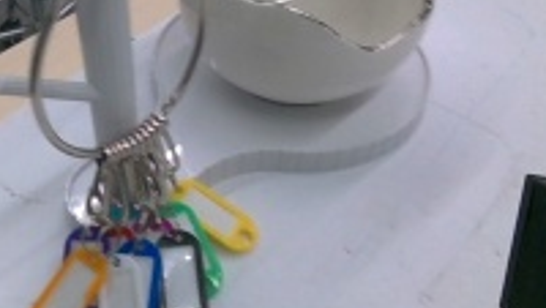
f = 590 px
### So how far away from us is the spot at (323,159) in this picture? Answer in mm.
325 mm.

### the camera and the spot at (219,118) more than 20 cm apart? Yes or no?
Yes.

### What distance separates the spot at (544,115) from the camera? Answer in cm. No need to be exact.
38 cm.

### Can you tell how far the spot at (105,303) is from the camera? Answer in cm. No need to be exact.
24 cm.

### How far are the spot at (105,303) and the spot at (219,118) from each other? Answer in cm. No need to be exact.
13 cm.

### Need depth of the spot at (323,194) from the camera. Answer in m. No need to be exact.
0.32 m.

